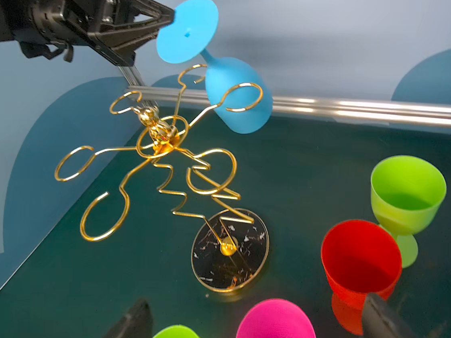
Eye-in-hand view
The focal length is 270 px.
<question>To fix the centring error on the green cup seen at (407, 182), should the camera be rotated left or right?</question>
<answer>Right.</answer>
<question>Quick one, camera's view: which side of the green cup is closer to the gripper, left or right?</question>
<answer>Left.</answer>
